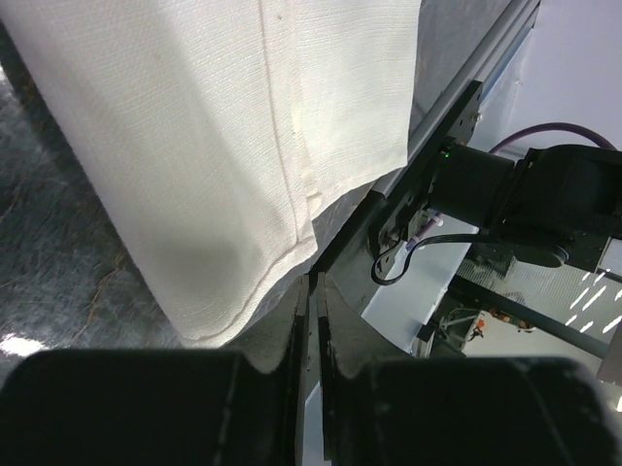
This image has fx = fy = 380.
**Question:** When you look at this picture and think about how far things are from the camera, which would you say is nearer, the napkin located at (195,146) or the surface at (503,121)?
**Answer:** napkin located at (195,146)

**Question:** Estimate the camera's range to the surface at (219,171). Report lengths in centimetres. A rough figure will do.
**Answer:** 12

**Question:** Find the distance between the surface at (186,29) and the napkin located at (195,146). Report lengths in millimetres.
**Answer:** 31

